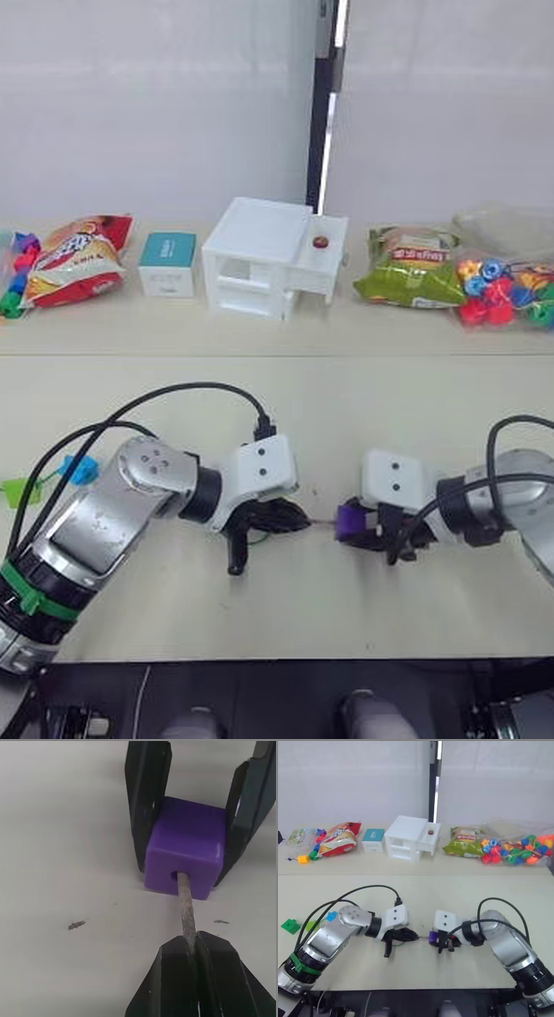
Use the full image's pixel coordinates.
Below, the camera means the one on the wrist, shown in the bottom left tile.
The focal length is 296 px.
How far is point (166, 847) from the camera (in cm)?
11.1
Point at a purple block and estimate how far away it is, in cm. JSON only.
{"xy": [185, 859], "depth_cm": 11.1}
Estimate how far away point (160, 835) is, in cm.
11.4
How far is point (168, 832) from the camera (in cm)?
11.5
